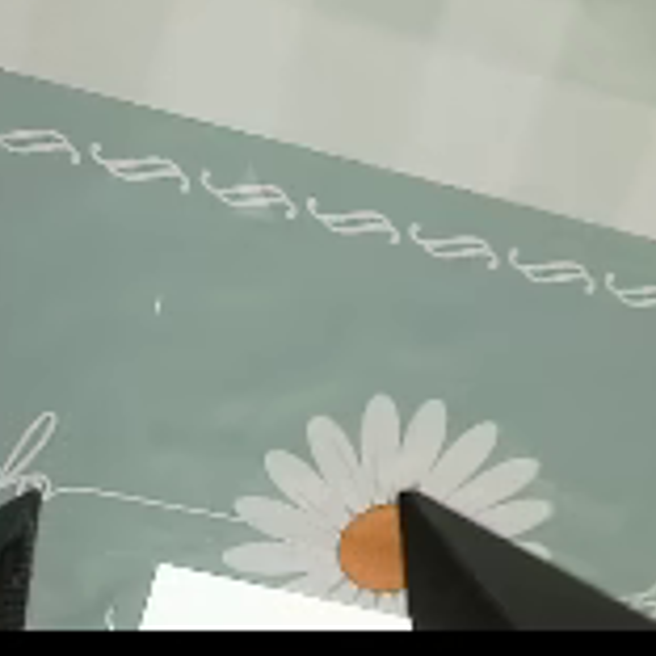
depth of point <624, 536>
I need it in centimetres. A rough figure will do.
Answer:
Approximately 38 cm.
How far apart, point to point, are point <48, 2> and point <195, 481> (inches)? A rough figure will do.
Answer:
roughly 7 in
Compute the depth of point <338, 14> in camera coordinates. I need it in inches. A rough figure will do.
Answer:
That's 12 in.
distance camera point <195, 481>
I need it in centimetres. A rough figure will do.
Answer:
Around 35 cm.
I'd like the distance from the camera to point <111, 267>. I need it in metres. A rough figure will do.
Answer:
The camera is 0.32 m from point <111, 267>.
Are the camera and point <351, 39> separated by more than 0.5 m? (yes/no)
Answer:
no
